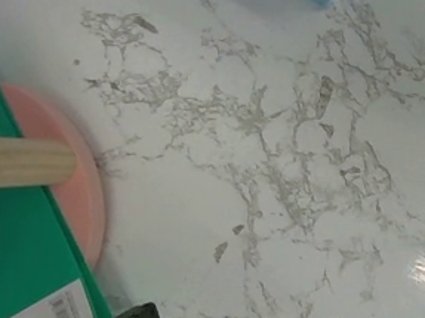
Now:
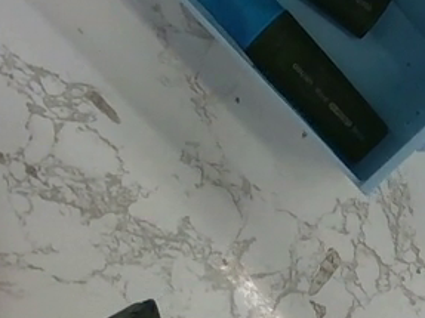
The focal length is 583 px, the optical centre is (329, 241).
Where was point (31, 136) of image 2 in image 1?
[109, 62]
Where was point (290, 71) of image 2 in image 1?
out of view
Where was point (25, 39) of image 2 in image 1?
out of view
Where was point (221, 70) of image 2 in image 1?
out of view
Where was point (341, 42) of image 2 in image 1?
out of view
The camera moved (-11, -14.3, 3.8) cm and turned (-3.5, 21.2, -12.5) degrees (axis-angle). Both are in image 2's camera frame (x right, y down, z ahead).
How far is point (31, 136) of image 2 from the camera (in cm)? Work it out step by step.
Same point in image 1: (109, 62)
Lens distortion: small
Without the rotation = (109, 62) rotated by (3.5, -21.2, 12.5) degrees = (-135, -110)
Parallax in y = -110 - 136 = -246 px
Pixels from centre = -110 - 241 = -351 px
Depth = (focal length * move down - pixels from centre * move ahead) / parallax = (583 * (-14.3) - (-351) * 3.8) / (-246) = (-8336.9 - (-1333.8)) / (-246) = -7003.1 / (-246) = 28.5 cm
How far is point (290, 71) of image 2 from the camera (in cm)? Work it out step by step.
Same point in image 1: out of view, so can't triangulate
Depth: about 26.6 cm
